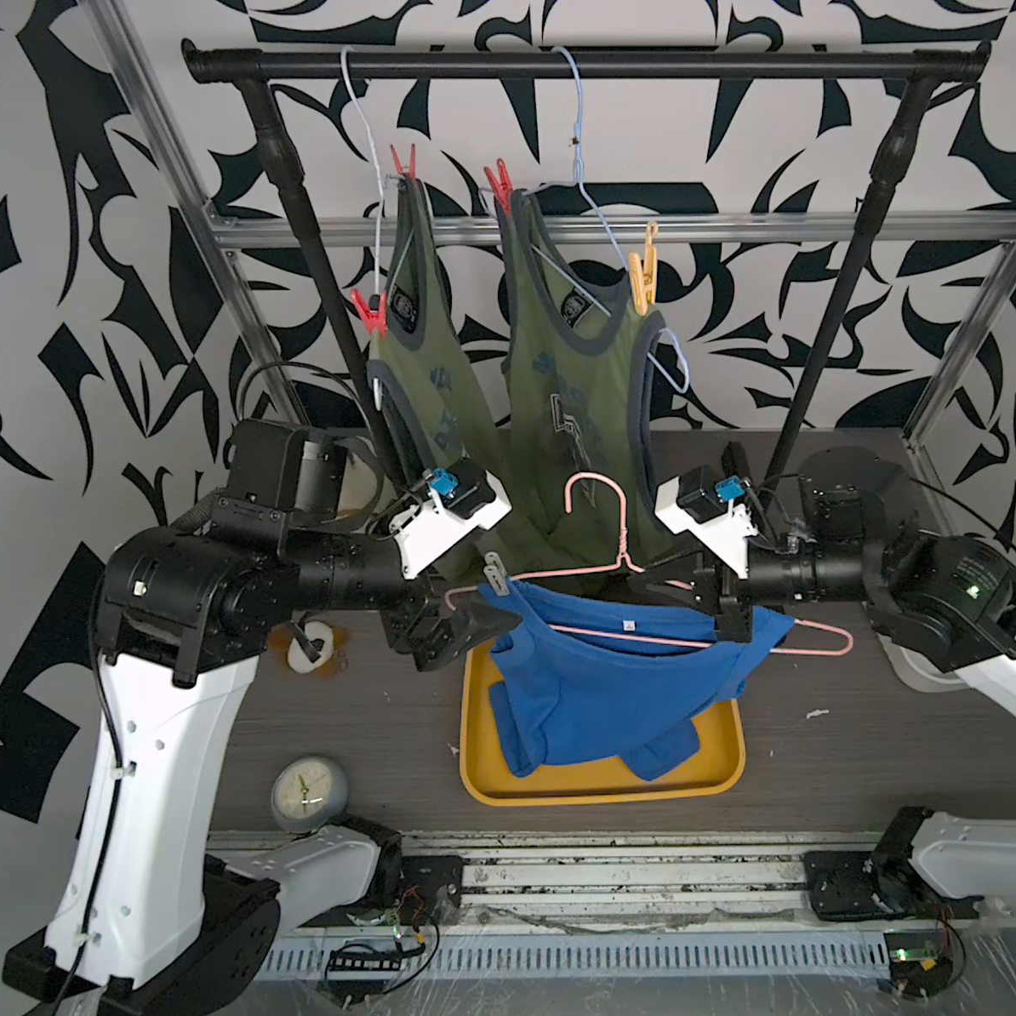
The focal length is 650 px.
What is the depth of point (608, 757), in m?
0.76
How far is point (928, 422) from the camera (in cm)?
122.4
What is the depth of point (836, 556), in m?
0.48
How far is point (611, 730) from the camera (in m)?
0.85
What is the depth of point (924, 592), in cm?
42.7
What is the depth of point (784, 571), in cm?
49.4
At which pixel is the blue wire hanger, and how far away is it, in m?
(669, 354), 1.162 m
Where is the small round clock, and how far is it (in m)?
(308, 794), 0.789 m
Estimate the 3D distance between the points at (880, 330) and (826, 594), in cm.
79.0
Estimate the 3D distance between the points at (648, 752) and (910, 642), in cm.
48.1
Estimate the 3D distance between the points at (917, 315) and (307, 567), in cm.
105.9
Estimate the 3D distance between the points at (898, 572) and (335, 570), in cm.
39.2
